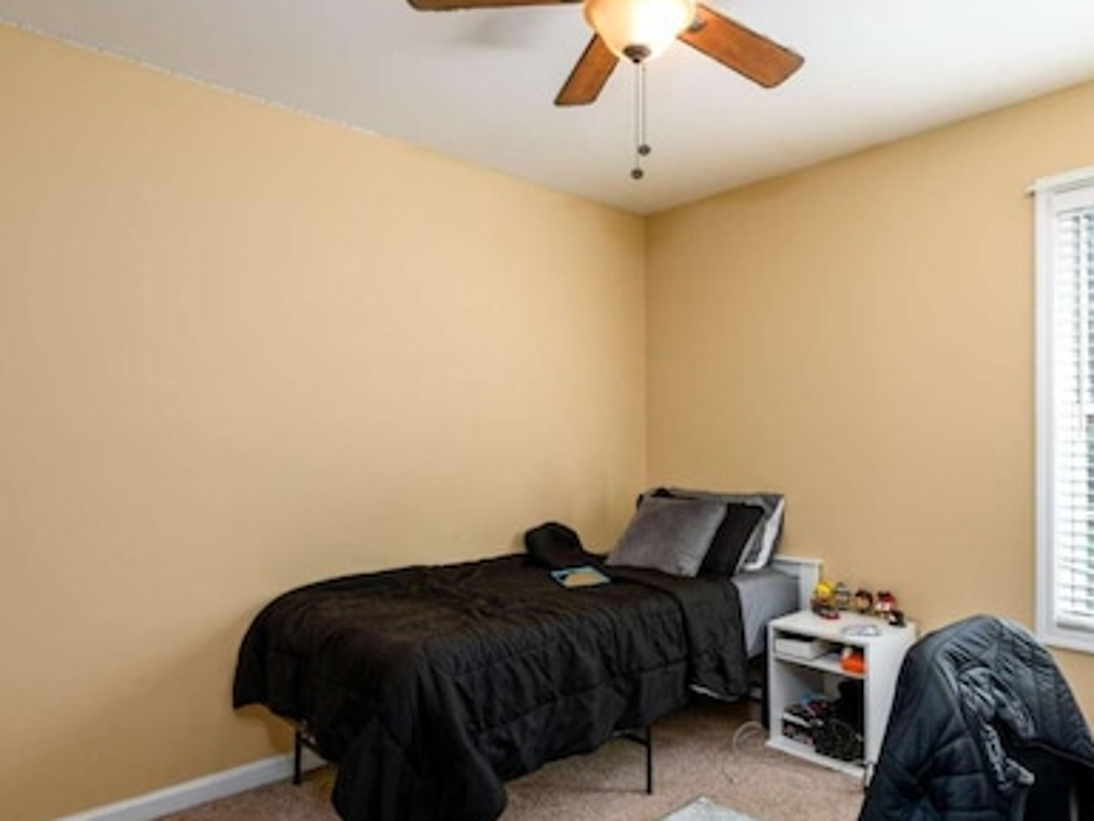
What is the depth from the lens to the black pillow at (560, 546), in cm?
350.8
